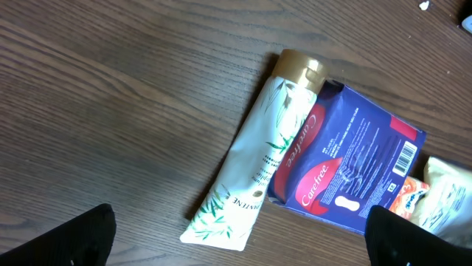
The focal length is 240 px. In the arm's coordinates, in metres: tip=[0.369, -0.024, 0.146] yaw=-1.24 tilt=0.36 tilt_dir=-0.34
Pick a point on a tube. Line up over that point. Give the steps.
Tube: at (220, 226)
Spot straight below the gripper: (201, 140)
Error right in the image ≈ 0.015 m
Error up in the image ≈ -0.080 m
Image right, in the arm's axes = (cos(yaw), sin(yaw)) = (cos(-1.24), sin(-1.24)) = (0.325, -0.946)
Image up, in the arm's axes = (-sin(yaw), cos(yaw)) = (0.946, 0.325)
Move = error right × image right + error up × image up = 0.015 × (0.325, -0.946) + (-0.080) × (0.946, 0.325) = (-0.071, -0.040) m
New position = tip + move = (0.369, -0.024) + (-0.071, -0.040) = (0.298, -0.064) m
Length of the move = √((-0.071)² + (-0.040)²) = 0.081 m
Lined up to begin with (within 0.02 m)? 0.081 ≥ 0.02, so no
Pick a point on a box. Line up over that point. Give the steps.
Box: at (340, 176)
Spot straight below the gripper: (201, 140)
Error right in the image ≈ 0.119 m
Error up in the image ≈ -0.025 m
Image right, in the arm's axes = (cos(yaw), sin(yaw)) = (cos(-1.24), sin(-1.24)) = (0.325, -0.946)
Image up, in the arm's axes = (-sin(yaw), cos(yaw)) = (0.946, 0.325)
Move = error right × image right + error up × image up = 0.119 × (0.325, -0.946) + (-0.025) × (0.946, 0.325) = (0.015, -0.121) m
New position = tip + move = (0.369, -0.024) + (0.015, -0.121) = (0.384, -0.145) m
Length of the move = √(0.015² + (-0.121)²) = 0.122 m
Lined up to begin with (within 0.02 m)? 0.122 ≥ 0.02, so no
